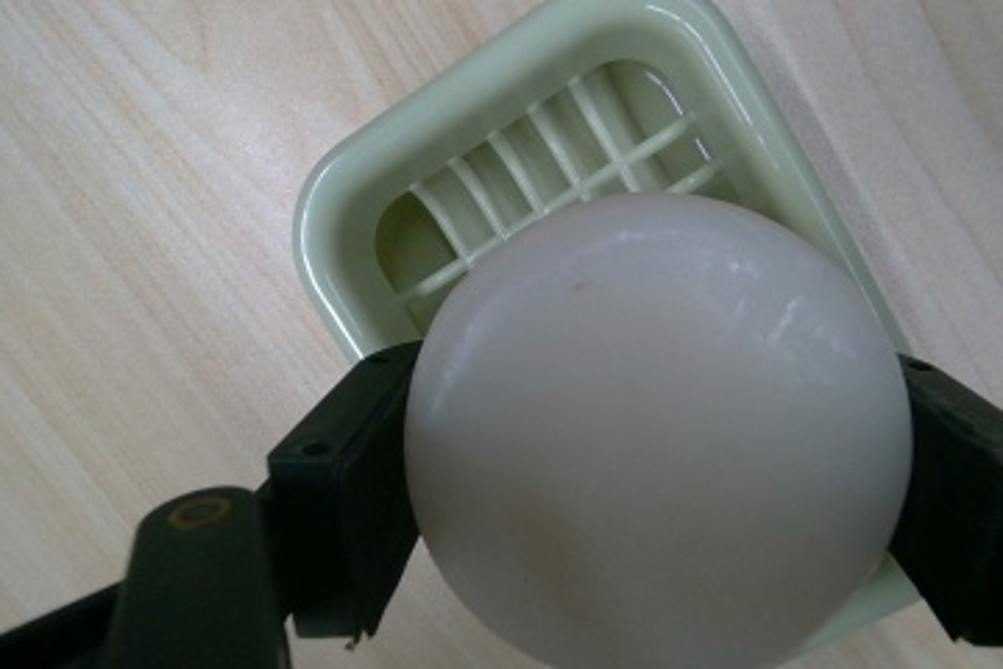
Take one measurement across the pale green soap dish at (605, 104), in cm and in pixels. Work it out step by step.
Actual span ≈ 8.2 cm
Edges: (308, 183), (812, 170)
Span in the image = √((812 - 308)² + (183 - 170)²) = 504 px
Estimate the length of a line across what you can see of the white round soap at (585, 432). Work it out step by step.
Actual span ≈ 6.4 cm
Edges: (408, 432), (909, 432)
Span in the image = 909 - 408 = 501 px
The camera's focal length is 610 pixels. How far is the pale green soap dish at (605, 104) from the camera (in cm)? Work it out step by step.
Depth = focal length × actual span / span in the image = 610 × 8.2 / 504 = 9.9 cm
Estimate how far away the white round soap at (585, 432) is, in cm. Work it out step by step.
Depth = focal length × actual span / span in the image = 610 × 6.4 / 501 = 7.8 cm
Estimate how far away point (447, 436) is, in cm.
7.6
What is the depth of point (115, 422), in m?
0.149
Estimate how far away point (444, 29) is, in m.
0.127
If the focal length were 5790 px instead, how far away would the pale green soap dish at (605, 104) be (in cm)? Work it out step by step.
Depth = focal length × actual span / span in the image = 5790 × 8.2 / 504 = 94.2 cm
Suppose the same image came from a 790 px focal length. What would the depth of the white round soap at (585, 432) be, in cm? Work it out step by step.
Depth = focal length × actual span / span in the image = 790 × 6.4 / 501 = 10.1 cm
